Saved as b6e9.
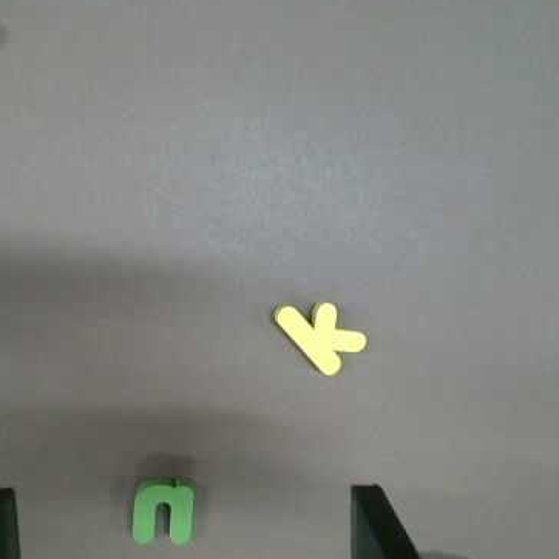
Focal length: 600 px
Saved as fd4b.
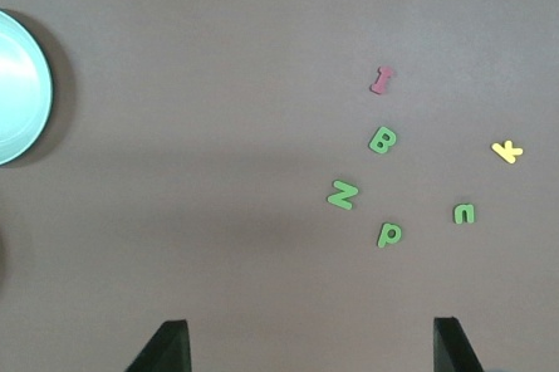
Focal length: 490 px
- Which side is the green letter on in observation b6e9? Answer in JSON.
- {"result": "left"}
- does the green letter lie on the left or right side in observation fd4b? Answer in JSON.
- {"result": "right"}
